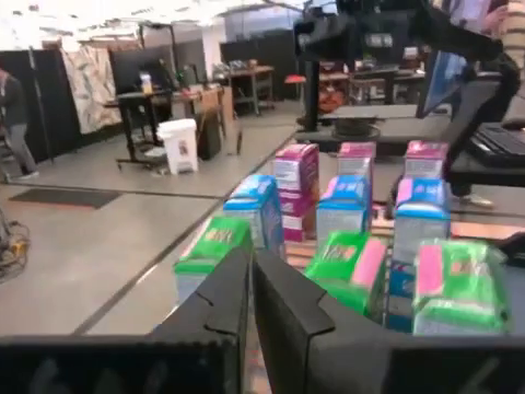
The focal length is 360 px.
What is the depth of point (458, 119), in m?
0.685
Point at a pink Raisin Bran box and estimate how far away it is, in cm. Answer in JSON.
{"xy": [295, 164], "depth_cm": 44.6}
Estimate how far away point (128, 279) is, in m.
2.258
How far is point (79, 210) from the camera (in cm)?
342.1
